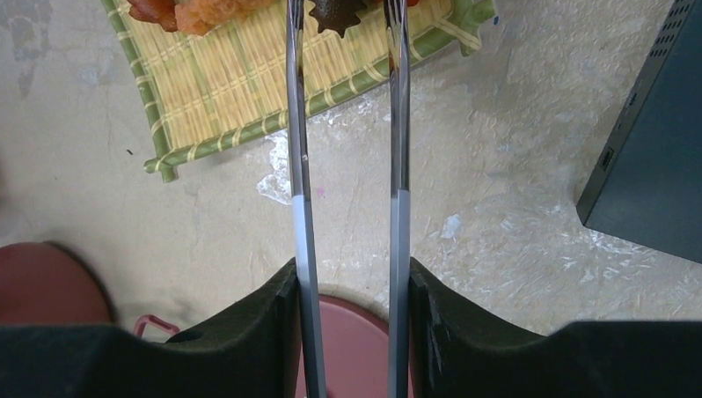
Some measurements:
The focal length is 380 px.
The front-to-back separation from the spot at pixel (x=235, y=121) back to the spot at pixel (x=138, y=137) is 0.050 m.
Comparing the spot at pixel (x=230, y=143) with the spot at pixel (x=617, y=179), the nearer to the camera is the spot at pixel (x=617, y=179).
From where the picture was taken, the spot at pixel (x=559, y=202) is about 0.189 m away.
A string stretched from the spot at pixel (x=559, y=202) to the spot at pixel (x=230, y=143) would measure 0.189 m.
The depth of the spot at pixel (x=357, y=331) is 0.258 m.
